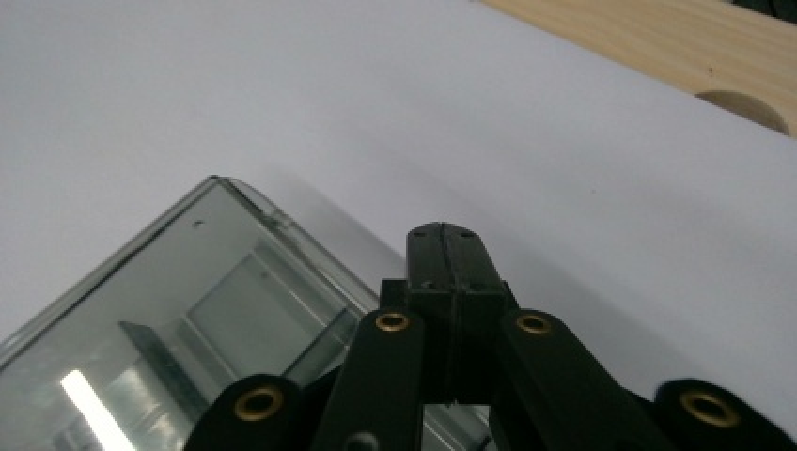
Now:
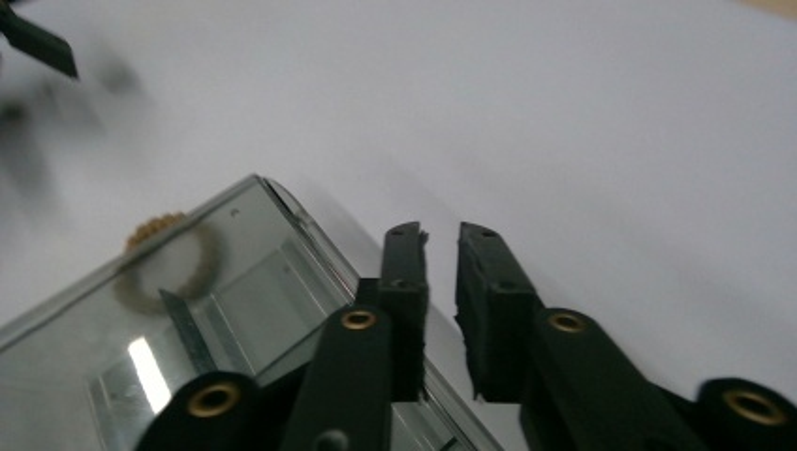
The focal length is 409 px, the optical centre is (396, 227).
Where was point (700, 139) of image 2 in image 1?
[525, 251]
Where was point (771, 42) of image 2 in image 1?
[605, 100]
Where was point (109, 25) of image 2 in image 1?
out of view
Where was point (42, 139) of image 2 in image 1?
out of view
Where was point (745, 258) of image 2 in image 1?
hidden
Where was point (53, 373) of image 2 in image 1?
out of view
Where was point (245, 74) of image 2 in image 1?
out of view
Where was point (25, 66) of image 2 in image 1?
out of view
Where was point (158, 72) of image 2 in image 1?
out of view
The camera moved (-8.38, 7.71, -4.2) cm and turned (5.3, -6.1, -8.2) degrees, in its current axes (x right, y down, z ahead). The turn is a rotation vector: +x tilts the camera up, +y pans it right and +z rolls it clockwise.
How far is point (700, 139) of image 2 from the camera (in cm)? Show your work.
Same point in image 1: (525, 251)
Lens distortion: small
With the camera's turn undone = (525, 251) rotated by (-5.3, 6.1, 8.2) degrees = (569, 313)
Disparity in y = 313 - 139 = 174 px
Pixels from centre = 313 - 227 = 86 px
Depth = (focal length * move down - pixels from centre * move ahead) / disparity = (409 * 7.71 - 86 * (-4.2)) / 174 = (3153.39 - (-361.2)) / 174 = 3514.59 / 174 = 20.2 cm
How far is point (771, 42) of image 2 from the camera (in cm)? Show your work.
Same point in image 1: (605, 100)
Lens distortion: small
With the camera's turn undone = (605, 100) rotated by (-5.3, 6.1, 8.2) degrees = (672, 169)
Disparity in y = 169 - 42 = 127 px
Pixels from centre = 169 - 227 = -58 px
Depth = (focal length * move down - pixels from centre * move ahead) / disparity = (409 * 7.71 - (-58) * (-4.2)) / 127 = (3153.39 - 243.6) / 127 = 2909.79 / 127 = 22.9 cm
